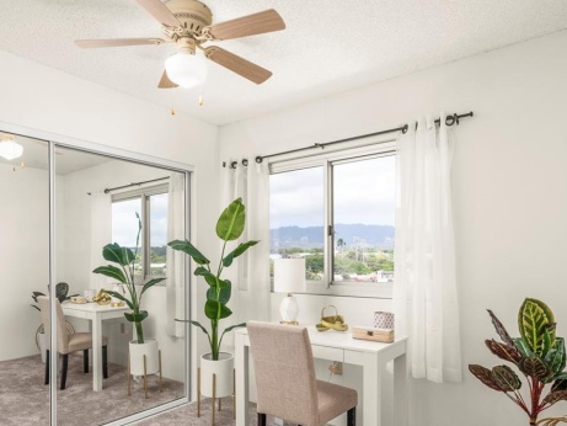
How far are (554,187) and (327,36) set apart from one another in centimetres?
153

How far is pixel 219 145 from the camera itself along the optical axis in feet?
13.6

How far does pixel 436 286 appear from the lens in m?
2.68

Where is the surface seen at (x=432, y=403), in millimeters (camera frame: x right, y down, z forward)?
(967, 1254, 2742)

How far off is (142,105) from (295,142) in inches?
50.4

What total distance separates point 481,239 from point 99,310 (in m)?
2.66

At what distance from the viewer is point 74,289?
288 cm

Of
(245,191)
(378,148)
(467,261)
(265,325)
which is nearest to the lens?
(265,325)

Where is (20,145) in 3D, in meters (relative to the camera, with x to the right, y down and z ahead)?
(-1.70, -0.42, 2.69)

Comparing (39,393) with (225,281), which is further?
(225,281)

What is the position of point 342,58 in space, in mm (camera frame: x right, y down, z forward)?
(360, -959, 2859)

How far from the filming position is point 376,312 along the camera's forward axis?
2.90 m

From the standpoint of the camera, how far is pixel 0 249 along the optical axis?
2592 millimetres

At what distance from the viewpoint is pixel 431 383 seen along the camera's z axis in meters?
2.76

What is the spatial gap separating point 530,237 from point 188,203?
2656mm

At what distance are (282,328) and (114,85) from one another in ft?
7.25

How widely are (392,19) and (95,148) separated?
6.98ft

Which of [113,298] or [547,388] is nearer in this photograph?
[547,388]

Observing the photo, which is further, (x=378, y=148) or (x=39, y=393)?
(x=378, y=148)

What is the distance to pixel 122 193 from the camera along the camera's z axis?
3298mm

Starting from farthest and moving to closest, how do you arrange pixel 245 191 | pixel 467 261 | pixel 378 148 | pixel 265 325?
pixel 245 191 > pixel 378 148 > pixel 467 261 > pixel 265 325

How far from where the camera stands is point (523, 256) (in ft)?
8.43

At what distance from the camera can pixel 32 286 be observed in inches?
106
